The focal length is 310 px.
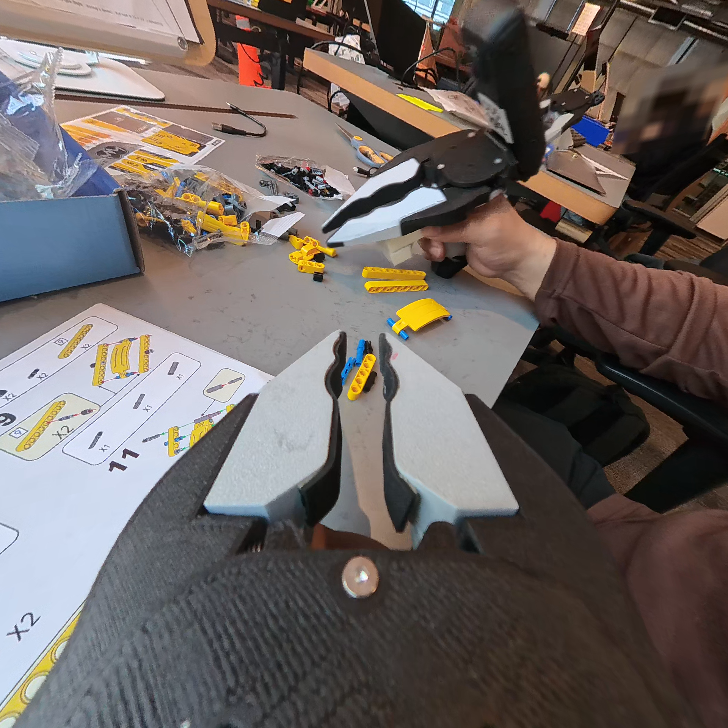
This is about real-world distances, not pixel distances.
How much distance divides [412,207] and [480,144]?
0.08m

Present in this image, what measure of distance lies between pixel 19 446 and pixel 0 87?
212mm

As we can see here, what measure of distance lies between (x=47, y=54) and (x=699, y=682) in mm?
487

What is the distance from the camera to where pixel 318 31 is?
1.74m

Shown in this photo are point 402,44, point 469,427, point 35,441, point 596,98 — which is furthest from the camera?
point 402,44

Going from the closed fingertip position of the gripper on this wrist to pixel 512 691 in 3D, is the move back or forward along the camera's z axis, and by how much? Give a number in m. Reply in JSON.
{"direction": "back", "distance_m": 0.113}

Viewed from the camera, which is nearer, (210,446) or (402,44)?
(210,446)

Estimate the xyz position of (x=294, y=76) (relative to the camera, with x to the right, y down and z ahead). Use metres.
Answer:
(-0.889, -3.681, 3.904)

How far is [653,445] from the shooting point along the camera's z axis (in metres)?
1.33

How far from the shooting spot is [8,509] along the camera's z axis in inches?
4.50

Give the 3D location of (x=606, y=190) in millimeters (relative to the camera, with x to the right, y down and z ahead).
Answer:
(490, -350, 616)

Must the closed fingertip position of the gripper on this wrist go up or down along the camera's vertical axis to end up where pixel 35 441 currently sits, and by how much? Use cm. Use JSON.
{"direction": "down", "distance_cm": 4.8}

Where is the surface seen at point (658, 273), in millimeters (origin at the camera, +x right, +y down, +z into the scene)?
(275, -85, 286)

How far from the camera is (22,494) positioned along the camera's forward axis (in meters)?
0.12

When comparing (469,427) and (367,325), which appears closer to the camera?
(469,427)

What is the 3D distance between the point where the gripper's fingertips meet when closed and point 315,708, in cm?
12.8

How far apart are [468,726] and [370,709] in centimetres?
1.2

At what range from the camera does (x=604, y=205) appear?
1.696 feet

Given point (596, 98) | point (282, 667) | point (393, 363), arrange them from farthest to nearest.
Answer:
point (596, 98), point (393, 363), point (282, 667)

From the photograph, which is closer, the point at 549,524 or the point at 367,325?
the point at 549,524

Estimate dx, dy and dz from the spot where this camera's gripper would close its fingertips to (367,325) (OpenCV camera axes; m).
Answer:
(0.003, -0.017, 0.103)

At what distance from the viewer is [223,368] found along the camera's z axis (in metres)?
0.19

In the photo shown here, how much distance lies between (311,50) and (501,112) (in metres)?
0.75

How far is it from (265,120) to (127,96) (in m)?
0.20

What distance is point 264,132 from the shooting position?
1.592 ft

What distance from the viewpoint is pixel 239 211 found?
29.2cm

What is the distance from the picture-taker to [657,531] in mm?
219
